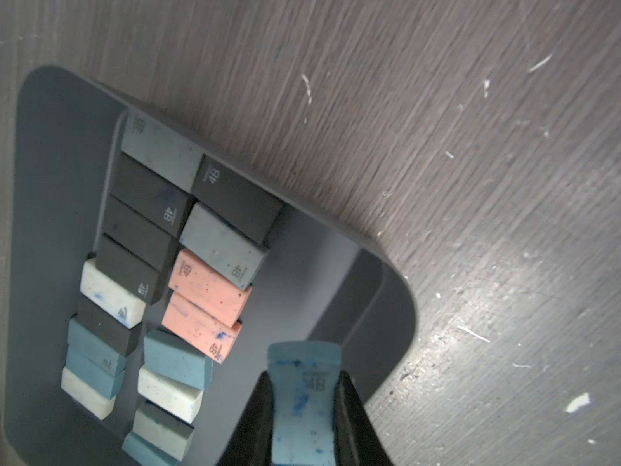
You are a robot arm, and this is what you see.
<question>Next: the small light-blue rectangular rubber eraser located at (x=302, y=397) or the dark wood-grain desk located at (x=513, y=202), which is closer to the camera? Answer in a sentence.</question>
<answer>The small light-blue rectangular rubber eraser located at (x=302, y=397) and the dark wood-grain desk located at (x=513, y=202) differ in depth, and the closer of them is the small light-blue rectangular rubber eraser.</answer>
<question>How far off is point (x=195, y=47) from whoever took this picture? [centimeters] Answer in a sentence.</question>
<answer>Point (x=195, y=47) is at a depth of 12.9 centimeters.</answer>
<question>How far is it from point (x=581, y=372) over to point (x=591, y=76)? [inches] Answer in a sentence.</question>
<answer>A string stretched from point (x=581, y=372) to point (x=591, y=76) would measure 4.8 inches.</answer>
